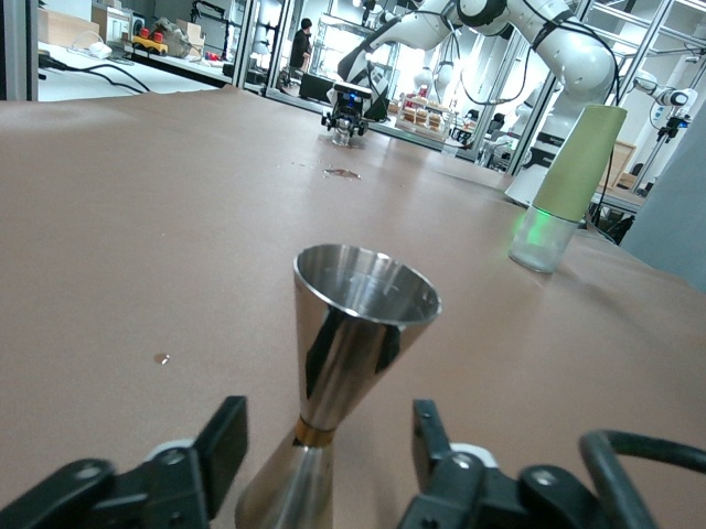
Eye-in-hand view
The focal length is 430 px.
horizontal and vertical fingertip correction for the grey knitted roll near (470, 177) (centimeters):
Not in frame
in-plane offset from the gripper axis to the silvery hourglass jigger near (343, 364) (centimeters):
right 0.7; up 3.7
